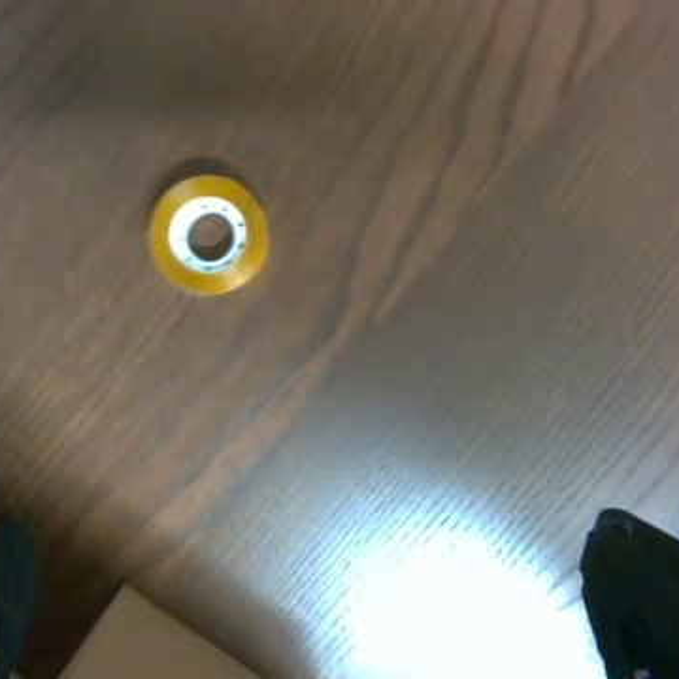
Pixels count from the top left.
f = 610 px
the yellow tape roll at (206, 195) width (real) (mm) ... 56
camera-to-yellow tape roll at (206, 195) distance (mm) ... 288
